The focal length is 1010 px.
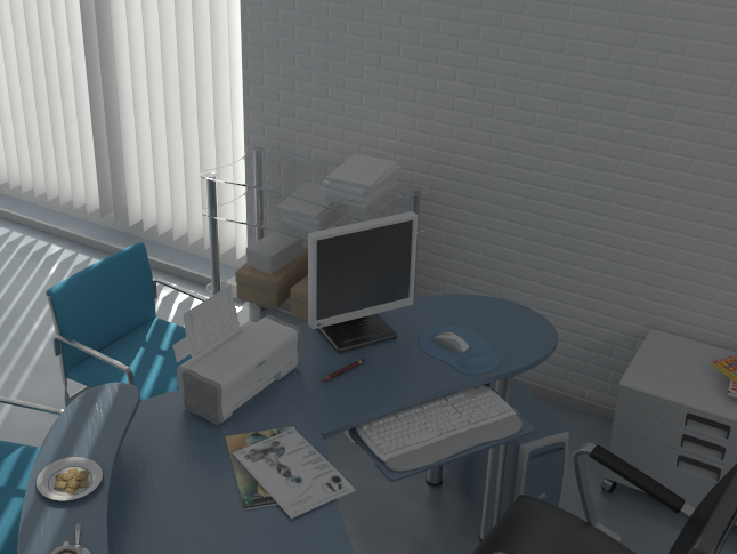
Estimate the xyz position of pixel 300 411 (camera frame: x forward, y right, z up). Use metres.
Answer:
(2.98, -0.20, -0.39)

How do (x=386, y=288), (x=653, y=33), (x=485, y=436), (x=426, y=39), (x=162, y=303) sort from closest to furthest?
(x=485, y=436) → (x=386, y=288) → (x=653, y=33) → (x=426, y=39) → (x=162, y=303)

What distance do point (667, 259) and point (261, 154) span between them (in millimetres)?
1743

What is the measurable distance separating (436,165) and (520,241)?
18.1 inches

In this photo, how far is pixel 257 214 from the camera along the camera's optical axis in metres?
4.31

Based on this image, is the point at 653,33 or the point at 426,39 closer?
the point at 653,33

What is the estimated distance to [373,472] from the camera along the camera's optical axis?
3.92 metres

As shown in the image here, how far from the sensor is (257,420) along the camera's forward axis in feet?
9.62

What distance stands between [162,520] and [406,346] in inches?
41.3

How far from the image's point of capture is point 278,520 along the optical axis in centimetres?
259

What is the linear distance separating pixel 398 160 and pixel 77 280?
1419 millimetres

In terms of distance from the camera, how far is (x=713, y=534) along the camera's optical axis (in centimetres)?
234

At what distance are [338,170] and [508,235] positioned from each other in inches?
29.2

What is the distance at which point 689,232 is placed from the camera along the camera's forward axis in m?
3.78

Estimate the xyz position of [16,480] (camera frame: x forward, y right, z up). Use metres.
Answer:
(3.19, -1.12, -0.65)

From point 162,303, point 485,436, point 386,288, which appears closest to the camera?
point 485,436

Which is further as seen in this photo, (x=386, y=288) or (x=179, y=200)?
(x=179, y=200)

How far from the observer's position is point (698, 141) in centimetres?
362

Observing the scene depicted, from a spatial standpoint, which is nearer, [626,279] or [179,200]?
[626,279]

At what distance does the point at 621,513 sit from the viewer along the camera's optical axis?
3.78m

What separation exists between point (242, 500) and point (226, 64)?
2.58 m

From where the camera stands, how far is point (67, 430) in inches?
104

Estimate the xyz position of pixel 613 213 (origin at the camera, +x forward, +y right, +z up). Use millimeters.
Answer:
(3894, 919, 244)
